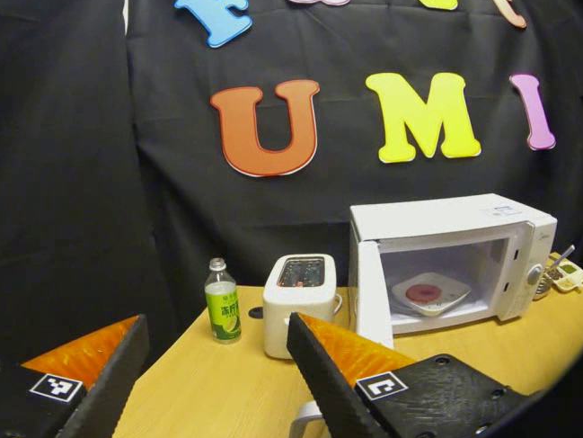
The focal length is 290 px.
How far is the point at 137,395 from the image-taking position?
1.112ft

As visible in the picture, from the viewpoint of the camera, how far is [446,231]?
0.405 m

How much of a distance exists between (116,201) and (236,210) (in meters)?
0.330

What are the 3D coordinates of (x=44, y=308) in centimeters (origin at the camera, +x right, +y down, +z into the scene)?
(-56.5, 27.2, 46.7)

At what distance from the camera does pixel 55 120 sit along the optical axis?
463mm

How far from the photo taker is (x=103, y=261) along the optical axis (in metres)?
0.619

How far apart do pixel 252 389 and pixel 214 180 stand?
1.944 ft

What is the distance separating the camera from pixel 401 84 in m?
0.710

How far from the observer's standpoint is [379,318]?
228mm

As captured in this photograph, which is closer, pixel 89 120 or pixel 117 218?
pixel 89 120

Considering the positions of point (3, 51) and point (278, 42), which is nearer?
point (3, 51)

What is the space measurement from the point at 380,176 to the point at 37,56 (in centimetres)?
97.8

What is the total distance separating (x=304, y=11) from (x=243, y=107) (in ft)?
1.351

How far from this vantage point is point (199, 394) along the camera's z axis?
1.205ft

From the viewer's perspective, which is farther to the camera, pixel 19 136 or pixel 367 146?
pixel 367 146

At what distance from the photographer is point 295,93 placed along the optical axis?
0.718 m

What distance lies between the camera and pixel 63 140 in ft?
1.613

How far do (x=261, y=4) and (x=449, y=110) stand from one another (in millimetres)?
676

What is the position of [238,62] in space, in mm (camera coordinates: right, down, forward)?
(-130, -507, 699)

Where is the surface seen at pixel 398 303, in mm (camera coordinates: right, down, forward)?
(224, 194, 535)

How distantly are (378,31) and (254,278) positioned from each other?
0.918 meters
